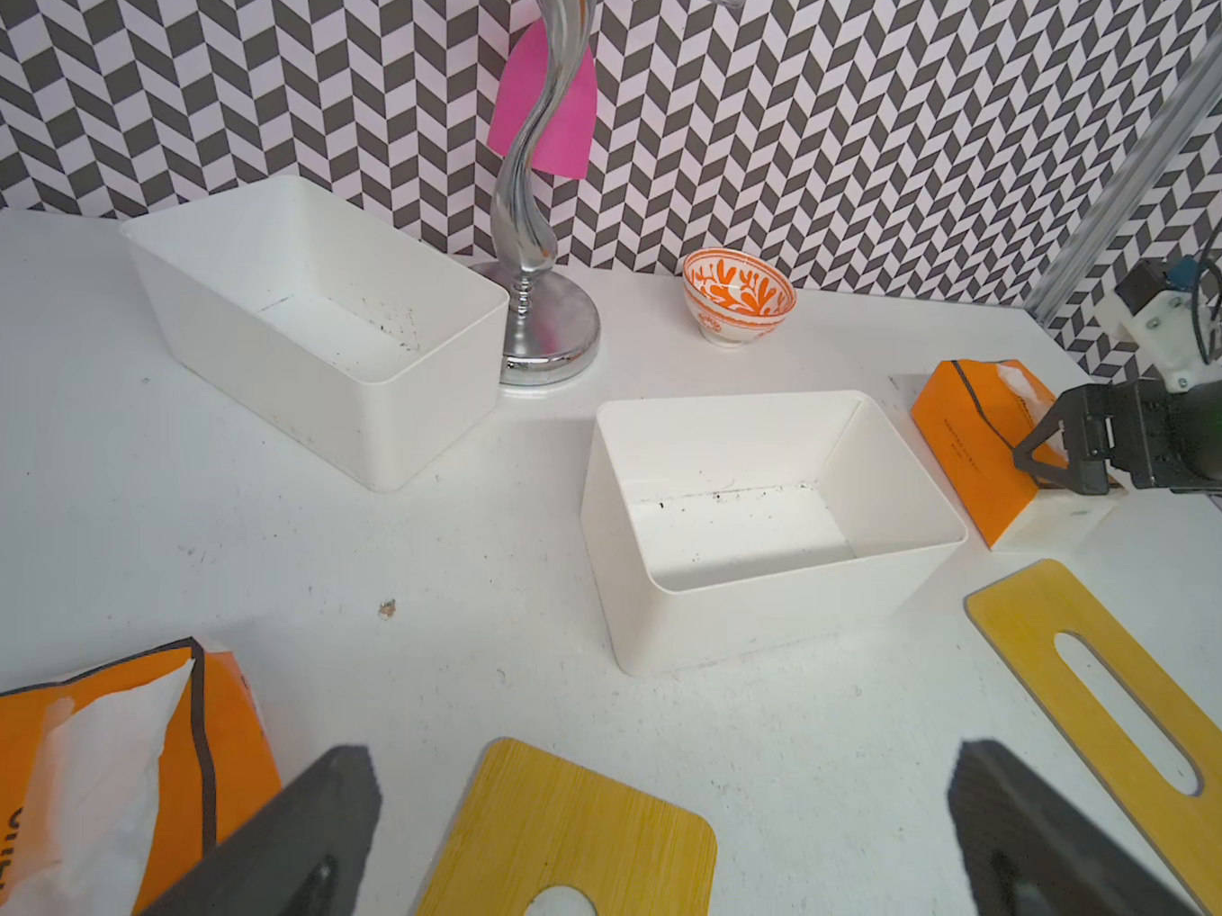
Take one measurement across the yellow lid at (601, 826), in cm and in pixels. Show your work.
Actual span ≈ 12.8 cm
Edge pixels: (453, 826), (710, 826)
Span in the image = 710 - 453 = 257 px
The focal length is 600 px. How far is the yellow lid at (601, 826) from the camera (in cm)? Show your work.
Depth = focal length · actual span / span in the image = 600 · 12.8 / 257 = 29.9 cm
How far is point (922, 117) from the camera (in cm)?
65.7
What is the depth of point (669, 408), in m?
0.40
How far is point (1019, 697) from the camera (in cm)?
40.8
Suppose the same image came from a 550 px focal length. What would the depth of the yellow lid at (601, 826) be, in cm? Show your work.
Depth = focal length · actual span / span in the image = 550 · 12.8 / 257 = 27.4 cm
